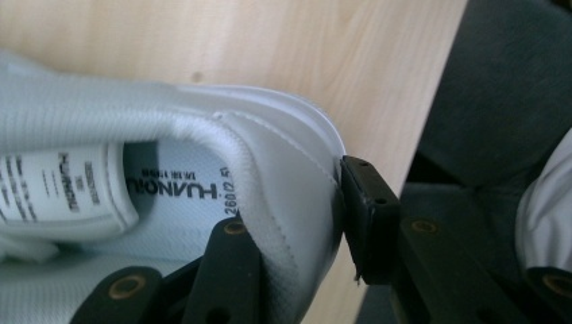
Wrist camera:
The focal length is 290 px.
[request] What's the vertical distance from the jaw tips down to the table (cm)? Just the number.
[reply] 8.3
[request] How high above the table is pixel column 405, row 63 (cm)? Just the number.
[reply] 0.0
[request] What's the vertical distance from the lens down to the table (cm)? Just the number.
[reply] 19.5
